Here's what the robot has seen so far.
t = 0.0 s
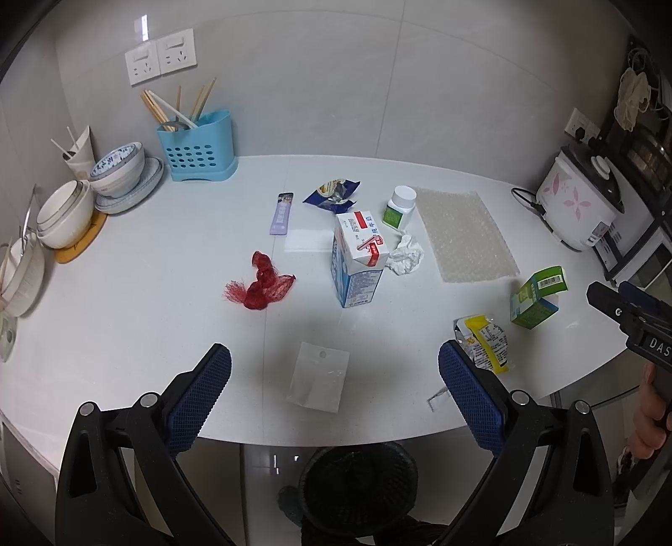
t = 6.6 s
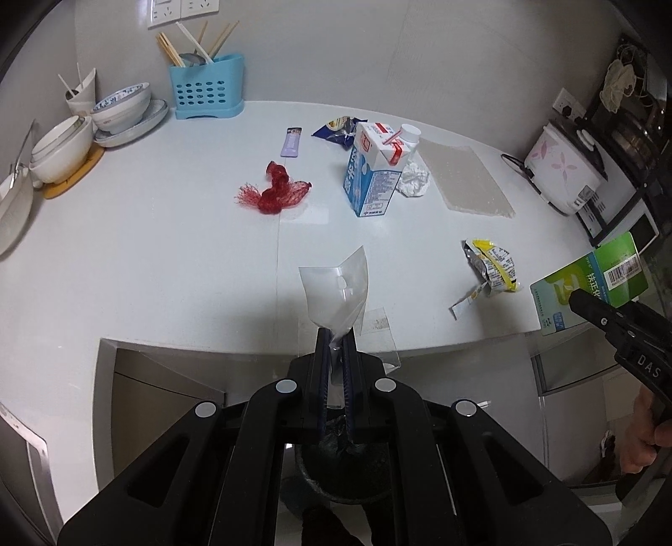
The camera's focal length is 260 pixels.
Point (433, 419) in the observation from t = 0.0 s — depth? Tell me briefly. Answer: I'd say 263 millimeters.
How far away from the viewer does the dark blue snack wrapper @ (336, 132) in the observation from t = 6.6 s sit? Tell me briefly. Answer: It's roughly 409 millimeters from the lens.
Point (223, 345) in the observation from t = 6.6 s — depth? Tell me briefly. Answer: Maybe 223 millimeters.
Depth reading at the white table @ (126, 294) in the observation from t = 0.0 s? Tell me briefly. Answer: 318 millimeters.
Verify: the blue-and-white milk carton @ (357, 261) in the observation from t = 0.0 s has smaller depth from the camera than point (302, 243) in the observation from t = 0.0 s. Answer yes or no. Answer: yes
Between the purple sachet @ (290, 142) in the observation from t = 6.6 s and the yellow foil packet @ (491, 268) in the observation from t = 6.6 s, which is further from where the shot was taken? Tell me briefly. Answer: The purple sachet lies farther out.
